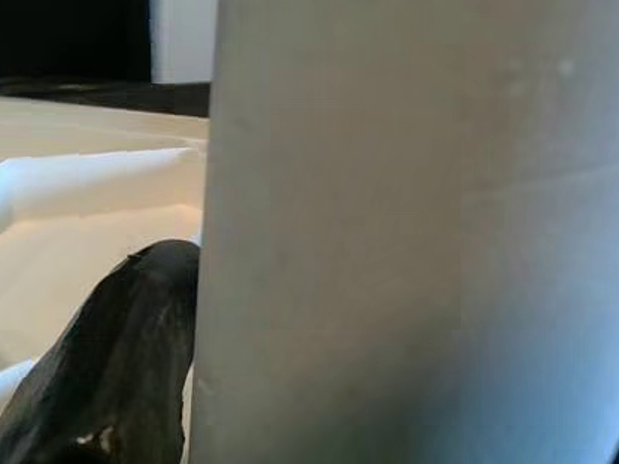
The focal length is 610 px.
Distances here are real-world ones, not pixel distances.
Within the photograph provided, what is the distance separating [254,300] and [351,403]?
0.013 metres

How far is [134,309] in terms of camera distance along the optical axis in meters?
0.070

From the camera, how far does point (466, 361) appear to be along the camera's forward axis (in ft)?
0.176

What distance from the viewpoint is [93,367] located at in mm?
63

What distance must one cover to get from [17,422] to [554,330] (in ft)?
0.171

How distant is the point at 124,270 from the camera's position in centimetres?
7.7

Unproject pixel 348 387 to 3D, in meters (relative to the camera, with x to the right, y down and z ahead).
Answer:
(0.003, 0.014, 0.056)

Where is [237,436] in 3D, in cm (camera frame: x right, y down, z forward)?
(-0.7, 2.1, 6.3)

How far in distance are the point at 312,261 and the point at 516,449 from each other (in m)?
0.025

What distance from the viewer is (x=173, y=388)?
0.237 ft

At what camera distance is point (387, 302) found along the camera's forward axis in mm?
53

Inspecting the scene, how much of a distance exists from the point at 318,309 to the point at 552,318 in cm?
2.0

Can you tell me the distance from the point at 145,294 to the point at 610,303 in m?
0.050

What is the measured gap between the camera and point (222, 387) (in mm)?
62

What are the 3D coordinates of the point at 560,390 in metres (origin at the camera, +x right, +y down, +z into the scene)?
(0.022, 0.014, 0.055)

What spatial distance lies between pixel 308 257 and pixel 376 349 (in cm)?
1.0

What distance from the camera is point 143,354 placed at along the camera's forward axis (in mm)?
66

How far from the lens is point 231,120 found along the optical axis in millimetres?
56
